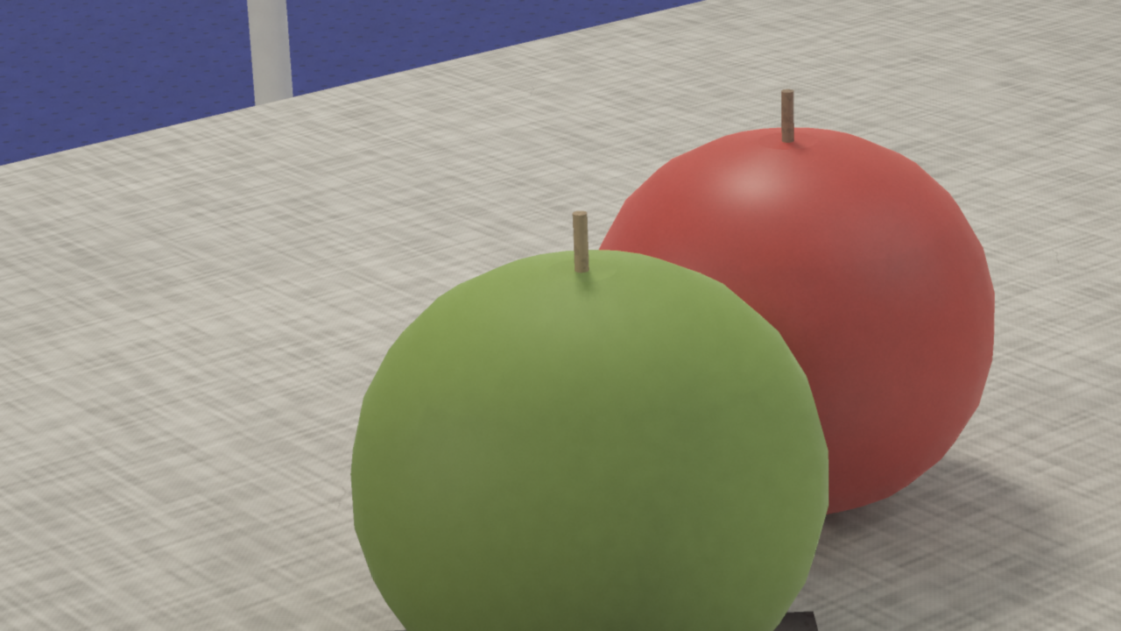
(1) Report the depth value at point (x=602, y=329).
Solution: 450mm
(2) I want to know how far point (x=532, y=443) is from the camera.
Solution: 441mm
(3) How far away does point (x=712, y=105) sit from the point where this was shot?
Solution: 839mm
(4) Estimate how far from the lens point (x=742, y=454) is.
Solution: 447mm
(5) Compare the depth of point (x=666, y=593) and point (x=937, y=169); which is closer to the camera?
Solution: Point (x=666, y=593)
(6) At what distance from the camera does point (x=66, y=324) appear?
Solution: 679mm
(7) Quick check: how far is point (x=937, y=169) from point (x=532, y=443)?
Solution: 353mm
